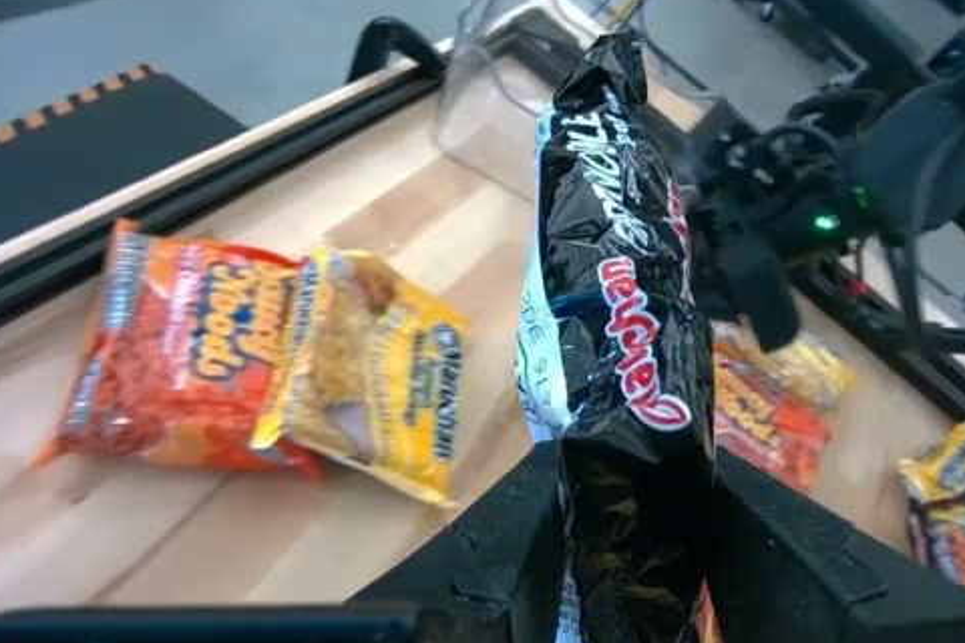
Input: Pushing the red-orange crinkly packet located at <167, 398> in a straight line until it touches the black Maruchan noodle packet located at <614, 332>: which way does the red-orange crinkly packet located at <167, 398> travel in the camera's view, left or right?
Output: Right
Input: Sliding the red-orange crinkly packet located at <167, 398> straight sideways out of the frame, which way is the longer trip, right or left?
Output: Right
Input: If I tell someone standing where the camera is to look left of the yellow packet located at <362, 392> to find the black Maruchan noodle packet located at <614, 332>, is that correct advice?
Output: No
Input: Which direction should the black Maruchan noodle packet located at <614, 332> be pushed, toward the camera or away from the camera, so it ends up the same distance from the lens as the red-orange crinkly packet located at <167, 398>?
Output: Away from the camera
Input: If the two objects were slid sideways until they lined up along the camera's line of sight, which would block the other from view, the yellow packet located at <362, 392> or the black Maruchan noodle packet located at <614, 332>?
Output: The black Maruchan noodle packet
